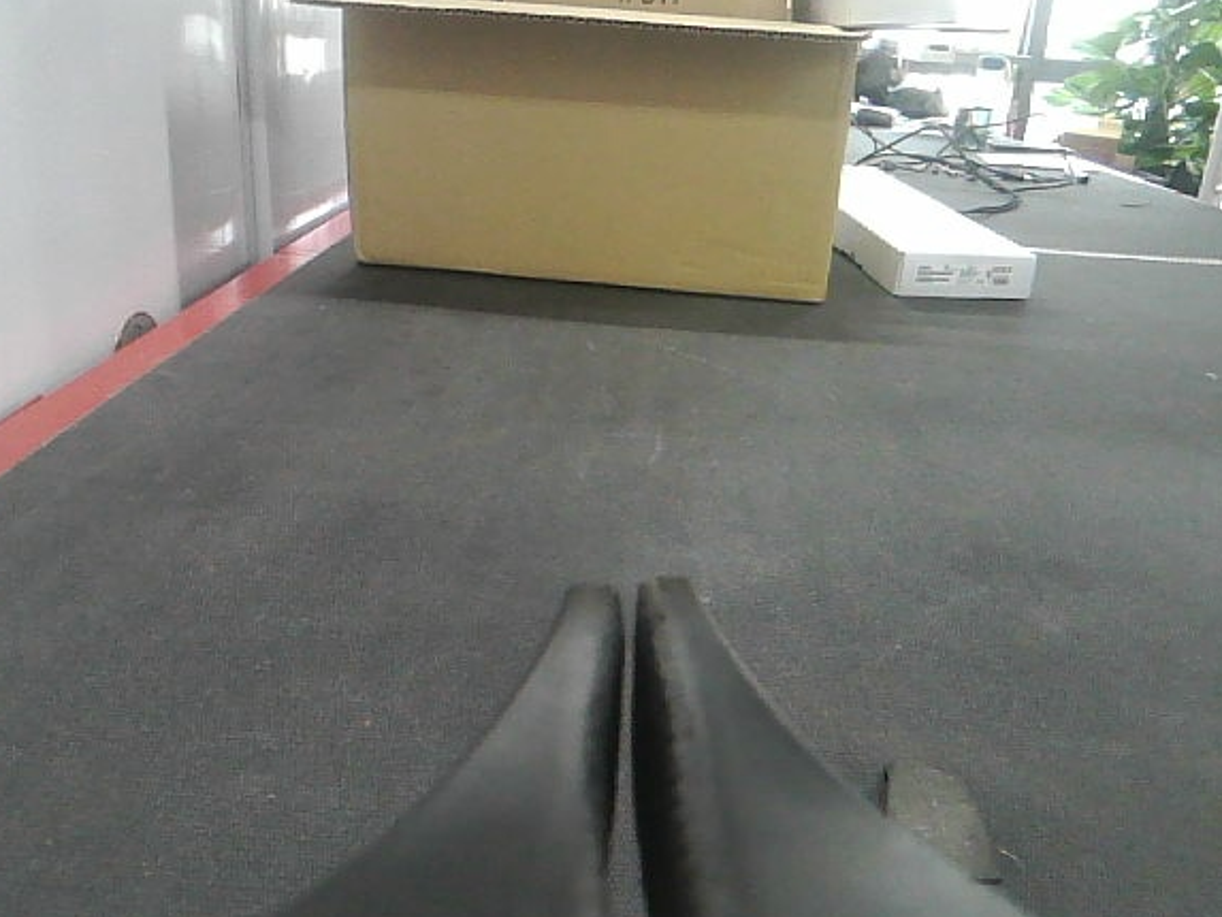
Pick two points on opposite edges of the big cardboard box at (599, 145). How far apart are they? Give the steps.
Physical size ≈ 44.4 cm
Edges: (347, 125), (842, 166)
Apparent size = √((842 - 347)² + (166 - 125)²) = 497 px
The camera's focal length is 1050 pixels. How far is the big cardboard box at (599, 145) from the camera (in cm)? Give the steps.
Distance from the camera = focal length · physical size / apparent size = 1050 · 44.4 / 497 = 93.8 cm
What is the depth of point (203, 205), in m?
0.940
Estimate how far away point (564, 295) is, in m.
0.956
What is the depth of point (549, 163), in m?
0.950
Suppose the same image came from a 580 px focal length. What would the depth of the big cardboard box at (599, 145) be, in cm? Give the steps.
Distance from the camera = focal length · physical size / apparent size = 580 · 44.4 / 497 = 51.8 cm
